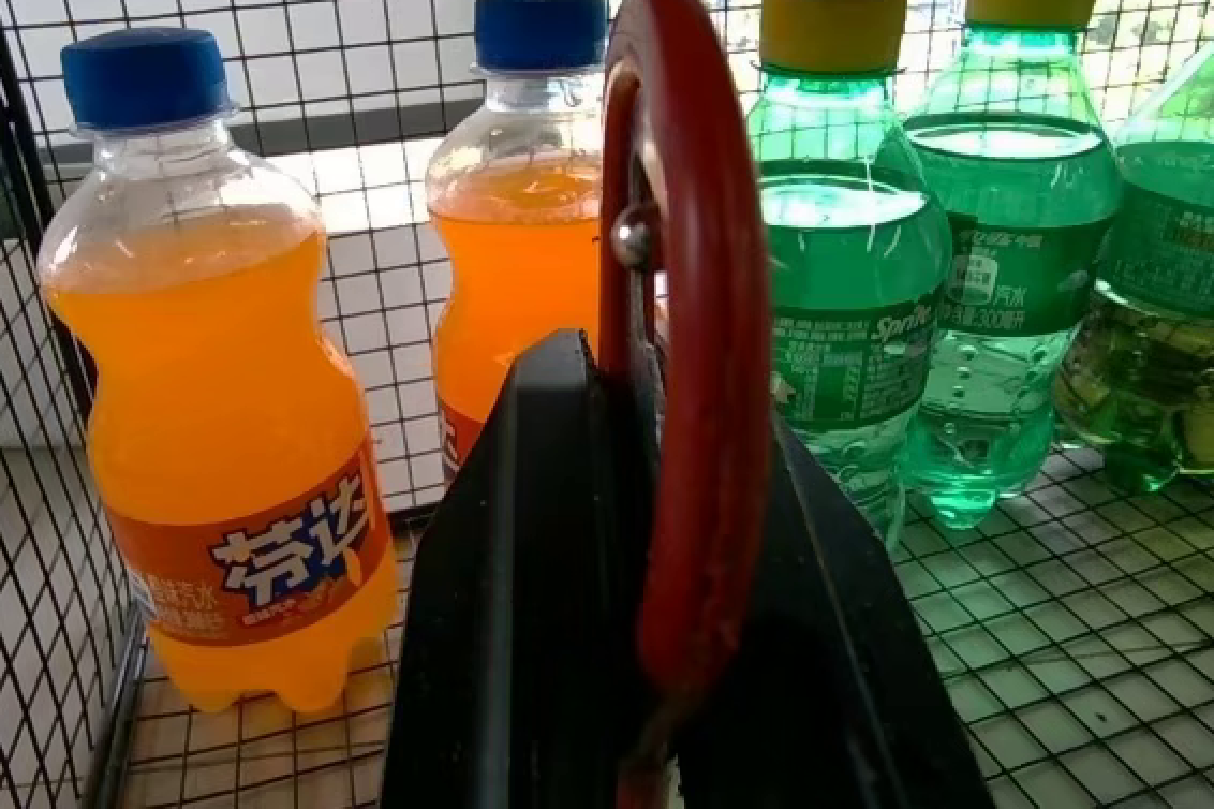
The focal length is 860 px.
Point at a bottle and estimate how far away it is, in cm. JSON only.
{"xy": [181, 260], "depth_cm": 17.3}
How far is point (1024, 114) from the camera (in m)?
0.227
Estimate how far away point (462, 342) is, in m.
0.220
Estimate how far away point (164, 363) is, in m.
0.179
